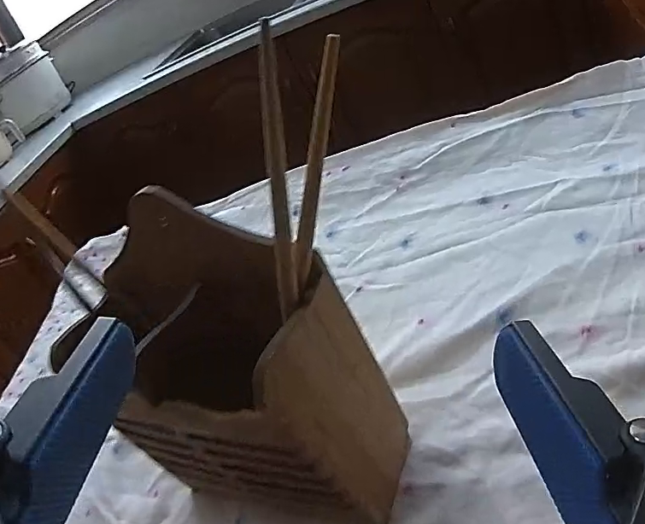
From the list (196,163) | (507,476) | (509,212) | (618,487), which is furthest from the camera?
(196,163)

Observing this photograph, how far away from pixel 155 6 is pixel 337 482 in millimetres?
1888

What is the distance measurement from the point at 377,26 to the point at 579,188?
2.906 ft

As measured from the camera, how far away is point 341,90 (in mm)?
1226

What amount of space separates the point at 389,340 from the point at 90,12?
6.519 ft

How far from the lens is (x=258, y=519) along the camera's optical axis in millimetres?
282

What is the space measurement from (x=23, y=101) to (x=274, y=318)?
5.617ft

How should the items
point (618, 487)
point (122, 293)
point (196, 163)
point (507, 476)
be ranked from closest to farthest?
1. point (618, 487)
2. point (507, 476)
3. point (122, 293)
4. point (196, 163)

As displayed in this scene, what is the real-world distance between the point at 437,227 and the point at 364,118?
91.3 cm

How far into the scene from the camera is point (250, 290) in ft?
0.779

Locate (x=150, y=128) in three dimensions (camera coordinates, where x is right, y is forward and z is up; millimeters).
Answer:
(-469, 1350, 355)

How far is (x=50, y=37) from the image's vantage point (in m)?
1.859

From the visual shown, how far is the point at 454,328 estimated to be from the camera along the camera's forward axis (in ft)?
1.079

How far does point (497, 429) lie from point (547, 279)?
4.33 inches

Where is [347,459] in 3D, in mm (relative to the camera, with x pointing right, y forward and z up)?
(11, 222, -88)

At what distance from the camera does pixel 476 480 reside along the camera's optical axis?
0.818 feet

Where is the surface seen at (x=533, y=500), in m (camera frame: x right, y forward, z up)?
(0.102, 0.226, -0.120)

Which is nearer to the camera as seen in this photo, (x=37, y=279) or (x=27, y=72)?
(x=37, y=279)

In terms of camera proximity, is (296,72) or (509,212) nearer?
(509,212)

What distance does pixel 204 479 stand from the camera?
0.286 meters

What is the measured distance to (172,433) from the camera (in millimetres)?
240

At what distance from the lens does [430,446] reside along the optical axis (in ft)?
0.911

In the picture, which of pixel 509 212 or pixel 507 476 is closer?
pixel 507 476
